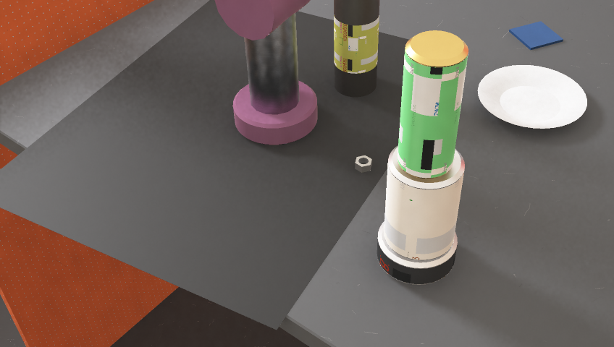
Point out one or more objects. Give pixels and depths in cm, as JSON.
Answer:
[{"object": "plate", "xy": [532, 96], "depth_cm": 102.2}, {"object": "can", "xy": [431, 103], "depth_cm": 63.6}]

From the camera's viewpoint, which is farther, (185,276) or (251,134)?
(251,134)

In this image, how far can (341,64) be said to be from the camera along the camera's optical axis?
101.3 centimetres

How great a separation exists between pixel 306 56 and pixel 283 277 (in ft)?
1.40

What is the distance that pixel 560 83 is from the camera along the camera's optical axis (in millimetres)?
1028

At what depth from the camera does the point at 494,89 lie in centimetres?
102.7

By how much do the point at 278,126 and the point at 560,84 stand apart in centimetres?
40.0

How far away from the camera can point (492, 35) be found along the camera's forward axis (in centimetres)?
114.7

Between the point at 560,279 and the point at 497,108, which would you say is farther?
the point at 497,108

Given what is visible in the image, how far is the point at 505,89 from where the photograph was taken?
1.03 m

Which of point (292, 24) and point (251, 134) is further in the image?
point (251, 134)

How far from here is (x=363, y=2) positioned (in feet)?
3.10

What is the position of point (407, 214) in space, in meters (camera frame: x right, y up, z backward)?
(0.098, -0.040, -0.727)

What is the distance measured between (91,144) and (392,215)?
1.463 feet

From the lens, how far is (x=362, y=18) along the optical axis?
956 millimetres

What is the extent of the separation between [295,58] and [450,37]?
325 mm

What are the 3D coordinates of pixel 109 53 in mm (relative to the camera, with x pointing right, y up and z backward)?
(-303, 185, -1142)

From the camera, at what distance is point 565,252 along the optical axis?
2.687ft
